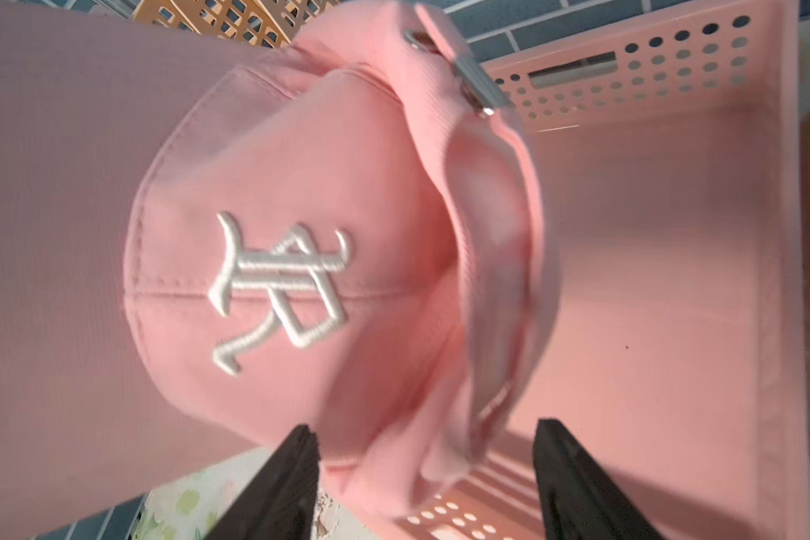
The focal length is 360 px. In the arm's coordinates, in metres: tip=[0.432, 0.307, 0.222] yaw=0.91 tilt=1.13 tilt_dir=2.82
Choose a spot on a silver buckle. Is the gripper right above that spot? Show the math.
Silver buckle: at (477, 78)
Where the gripper would land: (597, 459)
Gap right in the image: about 0.037 m (measured in the arm's xy plane; from this camera angle, the point appears left of the landing spot)
Gap up in the image: about 0.079 m
Image right, in the arm's axes = (cos(yaw), sin(yaw)) = (cos(0.91), sin(0.91)) = (0.614, 0.790)
Image up, in the arm's axes = (-sin(yaw), cos(yaw)) = (-0.790, 0.614)
Move = gap right * image right + gap up * image up = 0.037 * (0.614, 0.790) + 0.079 * (-0.790, 0.614) = (-0.040, 0.078) m
Target = tip + move = (0.432, 0.307) + (-0.040, 0.078) = (0.392, 0.385) m
Length of the move = sqrt((-0.040)^2 + 0.078^2) = 0.088 m
Lined up (within 0.02 m)? 0.088 >= 0.02, so no
